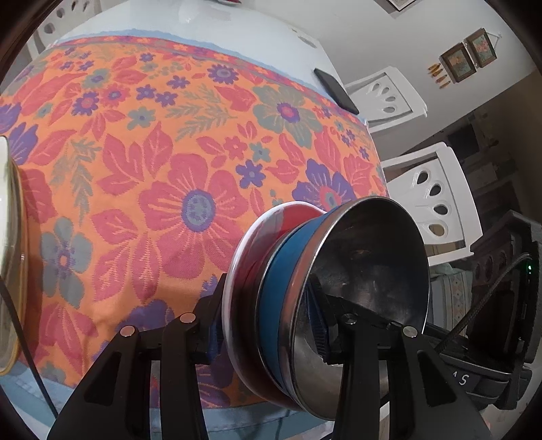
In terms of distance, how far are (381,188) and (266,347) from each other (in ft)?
1.149

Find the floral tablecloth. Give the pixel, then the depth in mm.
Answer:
(162,162), 164 mm

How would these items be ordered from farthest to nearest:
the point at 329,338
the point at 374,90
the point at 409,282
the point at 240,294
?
the point at 374,90 → the point at 409,282 → the point at 240,294 → the point at 329,338

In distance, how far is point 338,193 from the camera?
26.6 cm

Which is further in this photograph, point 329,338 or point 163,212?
point 163,212

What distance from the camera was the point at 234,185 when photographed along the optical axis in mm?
193

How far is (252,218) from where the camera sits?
0.192m

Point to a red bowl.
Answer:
(247, 257)

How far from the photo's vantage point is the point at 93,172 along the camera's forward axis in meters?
0.128

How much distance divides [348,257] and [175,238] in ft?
0.428

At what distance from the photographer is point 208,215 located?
0.171 metres

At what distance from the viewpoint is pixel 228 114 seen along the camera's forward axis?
0.719ft

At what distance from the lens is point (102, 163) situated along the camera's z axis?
134 millimetres

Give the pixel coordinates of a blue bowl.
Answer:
[274, 290]

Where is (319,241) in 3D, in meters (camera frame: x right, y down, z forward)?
(0.018, 0.006, 0.074)

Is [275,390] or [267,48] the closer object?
[275,390]

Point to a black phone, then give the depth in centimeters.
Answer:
(335, 90), 40.4 centimeters

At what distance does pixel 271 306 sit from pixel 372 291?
95 mm

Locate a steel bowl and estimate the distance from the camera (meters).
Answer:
(366, 270), 0.136 meters

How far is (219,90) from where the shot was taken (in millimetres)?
226

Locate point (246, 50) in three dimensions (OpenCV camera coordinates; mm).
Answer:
(-45, -353, 306)

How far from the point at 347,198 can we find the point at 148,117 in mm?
266
